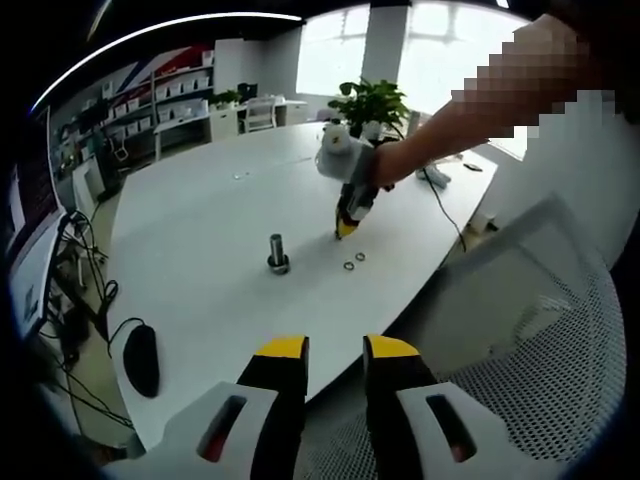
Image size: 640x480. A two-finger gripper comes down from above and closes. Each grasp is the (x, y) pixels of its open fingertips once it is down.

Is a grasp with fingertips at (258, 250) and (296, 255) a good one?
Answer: Yes

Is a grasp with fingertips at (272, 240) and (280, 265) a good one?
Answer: Yes

